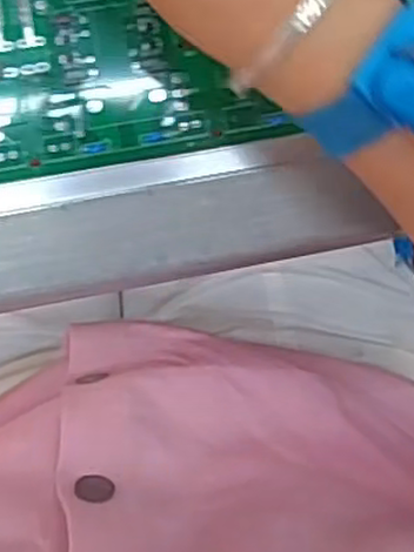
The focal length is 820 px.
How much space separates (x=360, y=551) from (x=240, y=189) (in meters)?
0.132

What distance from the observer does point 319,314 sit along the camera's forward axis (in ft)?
1.635

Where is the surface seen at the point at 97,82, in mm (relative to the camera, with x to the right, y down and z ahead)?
(-43, -76, 312)

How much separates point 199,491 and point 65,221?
0.113 metres

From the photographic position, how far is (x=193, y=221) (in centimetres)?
31.7

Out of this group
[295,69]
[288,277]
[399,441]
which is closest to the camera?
[295,69]

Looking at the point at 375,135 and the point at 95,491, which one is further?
the point at 95,491

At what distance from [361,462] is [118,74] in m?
0.214

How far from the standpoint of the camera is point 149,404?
35.9 cm

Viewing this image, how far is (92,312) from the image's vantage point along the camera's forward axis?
1.744 feet

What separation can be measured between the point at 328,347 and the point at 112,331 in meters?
0.160

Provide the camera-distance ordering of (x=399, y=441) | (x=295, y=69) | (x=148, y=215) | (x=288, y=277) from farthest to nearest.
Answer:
(x=288, y=277) > (x=399, y=441) > (x=148, y=215) > (x=295, y=69)

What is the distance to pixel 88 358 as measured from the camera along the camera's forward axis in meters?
0.379

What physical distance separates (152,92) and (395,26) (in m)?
0.112

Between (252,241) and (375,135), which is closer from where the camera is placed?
(375,135)

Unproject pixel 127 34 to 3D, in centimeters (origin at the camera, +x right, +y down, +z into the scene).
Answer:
(-3.1, -9.5, 31.1)

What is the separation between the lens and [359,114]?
0.808 ft

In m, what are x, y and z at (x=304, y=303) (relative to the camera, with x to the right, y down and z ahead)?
(0.057, 0.015, 0.495)

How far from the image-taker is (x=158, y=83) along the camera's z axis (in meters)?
0.317

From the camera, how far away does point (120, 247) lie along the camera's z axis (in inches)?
12.29

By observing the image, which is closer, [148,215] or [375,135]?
[375,135]

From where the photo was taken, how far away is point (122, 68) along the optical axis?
0.314 meters

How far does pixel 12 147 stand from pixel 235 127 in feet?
0.291
